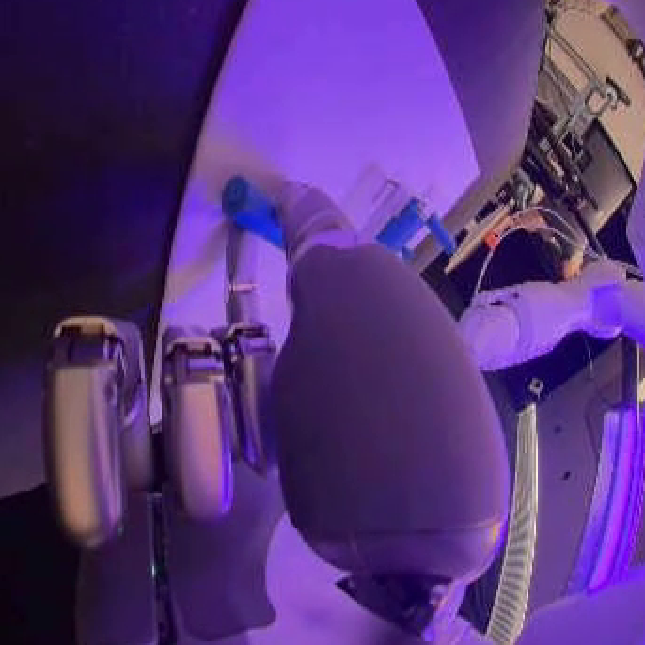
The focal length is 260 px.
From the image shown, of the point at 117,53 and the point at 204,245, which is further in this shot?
the point at 204,245

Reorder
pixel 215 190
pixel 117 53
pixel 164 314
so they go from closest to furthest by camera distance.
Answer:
pixel 117 53 → pixel 215 190 → pixel 164 314

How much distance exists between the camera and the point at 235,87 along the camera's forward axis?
66mm

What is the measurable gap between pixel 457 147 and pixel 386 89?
0.500ft

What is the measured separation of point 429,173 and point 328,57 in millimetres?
174

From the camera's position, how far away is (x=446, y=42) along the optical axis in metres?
0.10

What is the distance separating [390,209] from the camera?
17.9 centimetres

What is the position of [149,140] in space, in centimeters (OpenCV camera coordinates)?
(-5.5, -4.7, 6.0)

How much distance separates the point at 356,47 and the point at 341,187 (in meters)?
0.07

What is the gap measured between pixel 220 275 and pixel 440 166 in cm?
22.0

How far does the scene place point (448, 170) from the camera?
239 mm

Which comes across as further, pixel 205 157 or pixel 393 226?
pixel 393 226

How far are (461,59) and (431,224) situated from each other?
18.0 centimetres

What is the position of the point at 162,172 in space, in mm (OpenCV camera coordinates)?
(-56, -43, 72)

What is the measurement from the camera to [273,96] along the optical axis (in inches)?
3.04

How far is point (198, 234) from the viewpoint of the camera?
10.4cm

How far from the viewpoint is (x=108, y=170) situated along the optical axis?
5.7 centimetres

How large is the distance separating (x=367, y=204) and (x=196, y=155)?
4.66 inches

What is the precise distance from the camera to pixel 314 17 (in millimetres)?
61

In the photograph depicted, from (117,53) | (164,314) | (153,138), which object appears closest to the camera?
(117,53)

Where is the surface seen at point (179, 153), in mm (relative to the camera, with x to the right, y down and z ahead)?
(-50, -48, 72)

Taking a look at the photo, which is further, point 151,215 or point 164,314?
point 164,314

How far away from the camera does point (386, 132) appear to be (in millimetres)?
133
